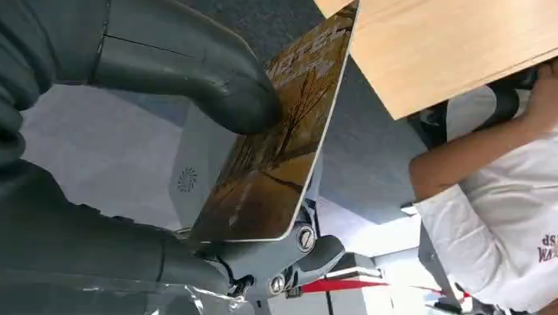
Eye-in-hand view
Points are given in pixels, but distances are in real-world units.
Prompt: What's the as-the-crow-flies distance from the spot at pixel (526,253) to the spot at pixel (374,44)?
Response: Approximately 646 mm.

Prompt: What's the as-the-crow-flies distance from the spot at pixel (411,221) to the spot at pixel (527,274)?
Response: Approximately 3785 mm.

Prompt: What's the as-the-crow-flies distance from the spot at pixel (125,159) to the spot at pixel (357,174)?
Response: Approximately 1691 mm.

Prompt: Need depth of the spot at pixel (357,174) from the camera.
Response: Depth: 2824 mm.

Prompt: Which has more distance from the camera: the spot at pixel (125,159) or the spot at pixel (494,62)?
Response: The spot at pixel (125,159) sits farther back.

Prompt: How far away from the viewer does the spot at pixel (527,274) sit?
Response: Approximately 775 mm.

